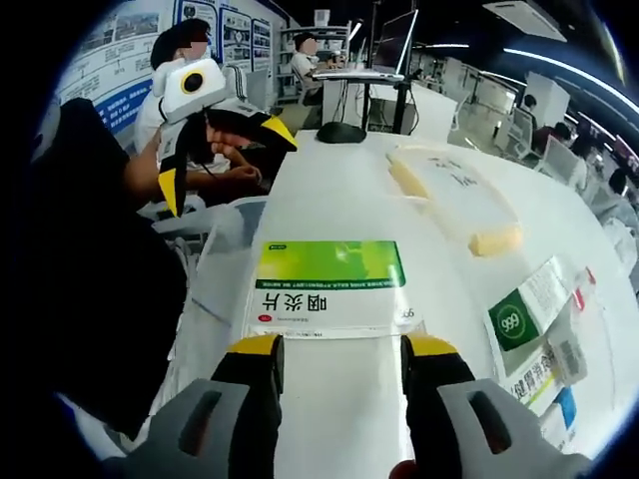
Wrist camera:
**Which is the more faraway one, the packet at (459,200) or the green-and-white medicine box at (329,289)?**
the packet

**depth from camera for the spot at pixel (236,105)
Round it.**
18 cm

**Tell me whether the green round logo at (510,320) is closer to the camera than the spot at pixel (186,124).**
yes

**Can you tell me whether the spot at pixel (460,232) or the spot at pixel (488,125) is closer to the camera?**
the spot at pixel (460,232)

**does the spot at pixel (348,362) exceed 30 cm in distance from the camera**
no

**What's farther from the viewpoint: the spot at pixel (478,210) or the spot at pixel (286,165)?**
the spot at pixel (286,165)

